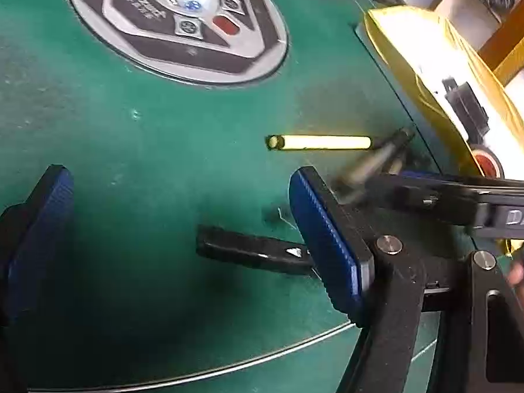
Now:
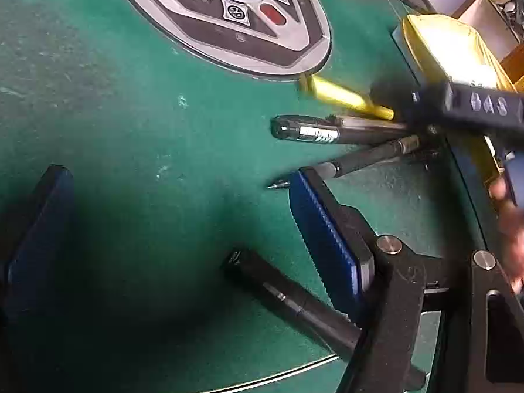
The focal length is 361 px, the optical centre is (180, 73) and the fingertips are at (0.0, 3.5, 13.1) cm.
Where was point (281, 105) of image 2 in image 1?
[233, 111]
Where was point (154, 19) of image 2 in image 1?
[108, 41]
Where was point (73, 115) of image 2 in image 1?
[35, 134]
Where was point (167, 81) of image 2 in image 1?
[121, 97]
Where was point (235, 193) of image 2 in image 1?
[188, 194]
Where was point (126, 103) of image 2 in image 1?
[83, 120]
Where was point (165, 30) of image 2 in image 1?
[119, 51]
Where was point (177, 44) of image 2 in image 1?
[130, 63]
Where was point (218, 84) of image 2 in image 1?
[170, 96]
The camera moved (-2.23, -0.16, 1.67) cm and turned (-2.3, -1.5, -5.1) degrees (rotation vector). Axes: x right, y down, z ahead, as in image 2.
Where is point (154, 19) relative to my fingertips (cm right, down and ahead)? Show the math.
Same point in image 1: (108, 41)
Lens distortion: small
Without the rotation = (108, 41) rotated by (2.3, 1.5, 5.1) degrees = (121, 21)
Disparity in x = 121 - 154 = -33 px
Pixels from centre = 121 - 180 = -59 px
Depth = (focal length * move right - pixels from centre * move ahead) / disparity = (361 * (-2.23) - (-59) * 1.67) / (-33) = (-805.03 - (-98.53)) / (-33) = -706.5 / (-33) = 21.4 cm
Right of the camera = (x - centre x) * depth / focal length = (154 - 180) * 21.4 / 361 = -1.5 cm
Down from the camera = (y - centre y) * depth / focal length = (19 - 73) * 21.4 / 361 = -3.2 cm
From the fingertips = (right, down, depth) - fingertips = (-1.5, -3.2, 21.4) - (0.0, 3.5, 13.1) = (-1.5, -6.7, 8.3) cm
Is that point where the fingertips would close? no
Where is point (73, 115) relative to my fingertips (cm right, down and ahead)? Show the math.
Same point in image 1: (35, 134)
Lens distortion: too large to triangulate
Depth ≈ 15.3 cm
Right of the camera ≈ -4.7 cm
Down from the camera ≈ 1.9 cm
From the fingertips = (right, down, depth) - fingertips = (-4.7, 1.9, 15.3) - (0.0, 3.5, 13.1) = (-4.7, -1.6, 2.2) cm
Is that point where the fingertips would close? no
